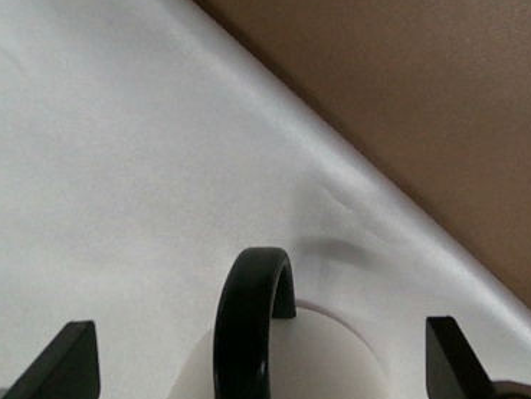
Input: Give the up/down error between the gripper's forward axis and the white ceramic mug near (288,393), measured in the wrist camera view.
Output: 1.0 in down
Input: How far from the camera would you say the white ceramic mug near (288,393) is?
Output: ~6.7 in
